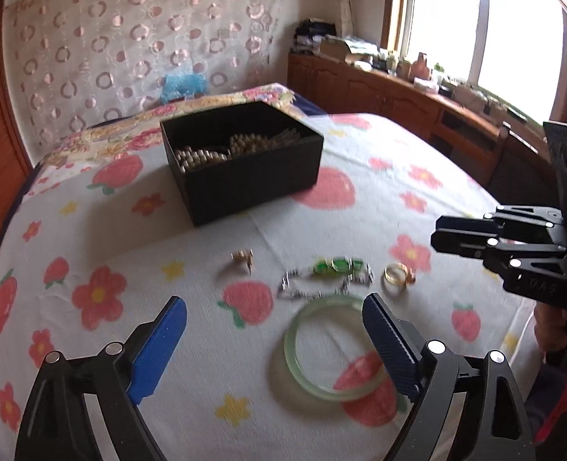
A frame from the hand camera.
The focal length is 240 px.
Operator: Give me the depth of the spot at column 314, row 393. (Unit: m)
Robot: 0.116 metres.
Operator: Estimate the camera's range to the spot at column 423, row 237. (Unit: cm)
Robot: Close to 20.8 centimetres.
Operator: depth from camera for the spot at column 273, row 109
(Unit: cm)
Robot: It's about 25.6 centimetres away.
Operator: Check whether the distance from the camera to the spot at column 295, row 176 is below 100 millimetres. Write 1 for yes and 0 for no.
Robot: 0
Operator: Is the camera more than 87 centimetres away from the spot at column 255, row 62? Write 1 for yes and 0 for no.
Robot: 1
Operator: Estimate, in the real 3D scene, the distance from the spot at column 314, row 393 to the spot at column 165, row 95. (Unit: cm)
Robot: The distance is about 210.1 centimetres.
